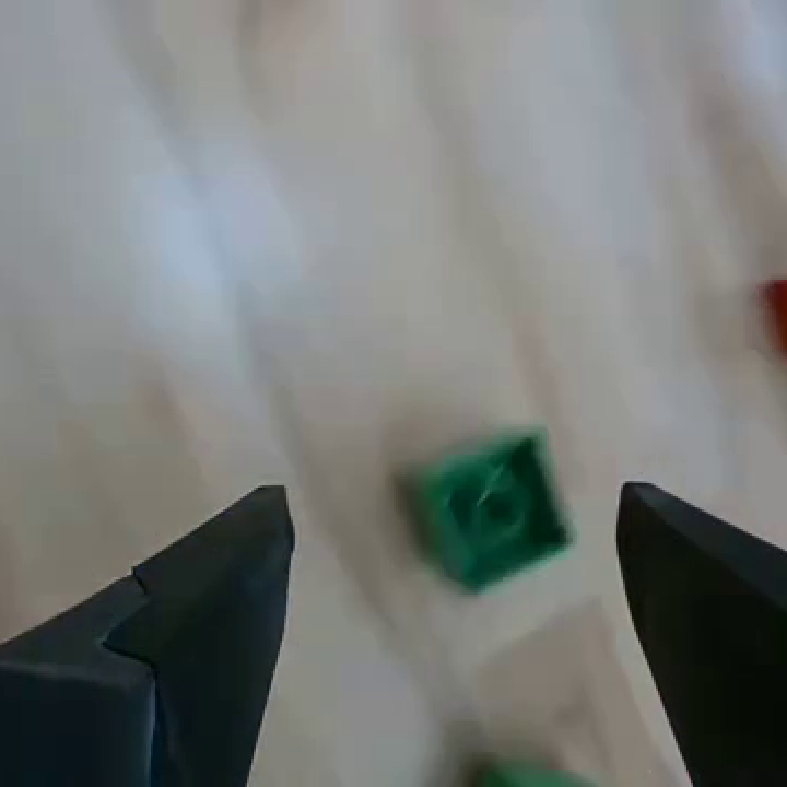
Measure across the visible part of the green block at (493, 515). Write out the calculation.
Actual size ≈ 3.3 cm
Edges: (467, 449), (516, 571)
Apparent size = √((516 - 467)² + (571 - 449)²) = 131 px
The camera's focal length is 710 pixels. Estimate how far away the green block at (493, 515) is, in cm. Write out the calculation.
Distance from the camera = focal length · actual size / apparent size = 710 · 3.3 / 131 = 17.9 cm
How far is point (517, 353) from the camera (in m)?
0.202
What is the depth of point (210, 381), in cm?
17.5
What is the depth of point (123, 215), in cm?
16.9
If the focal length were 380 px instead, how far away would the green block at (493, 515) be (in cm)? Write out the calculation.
Distance from the camera = focal length · actual size / apparent size = 380 · 3.3 / 131 = 9.6 cm
